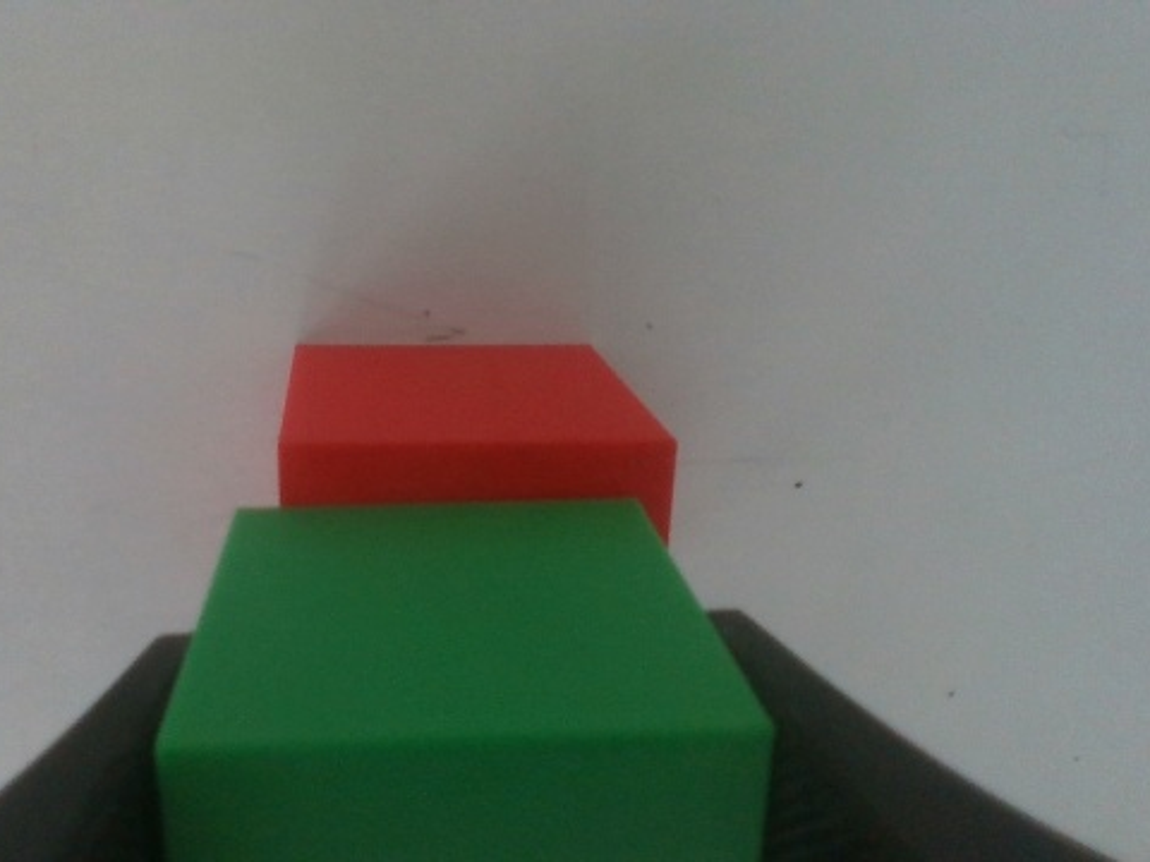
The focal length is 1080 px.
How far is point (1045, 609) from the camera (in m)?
0.20
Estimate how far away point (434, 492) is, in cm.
13.3
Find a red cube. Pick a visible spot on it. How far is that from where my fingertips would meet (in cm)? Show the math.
Where the fingertips would meet: pixel (462, 712), depth ≈ 11.9 cm
Red cube: pixel (509, 420), depth ≈ 14.2 cm
Ahead = object depth - fingertip depth = 14.2 - 11.9 = 2.3 cm
Right of the fingertips ≈ 0.7 cm
Down from the fingertips ≈ -3.2 cm
Distance = sqrt(ahead^2 + right^2 + down^2) = sqrt(2.3^2 + 0.7^2 + (-3.2)^2) = 4.0 cm
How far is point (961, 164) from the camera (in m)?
0.17
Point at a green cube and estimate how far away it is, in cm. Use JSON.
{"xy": [465, 695], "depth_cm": 9.2}
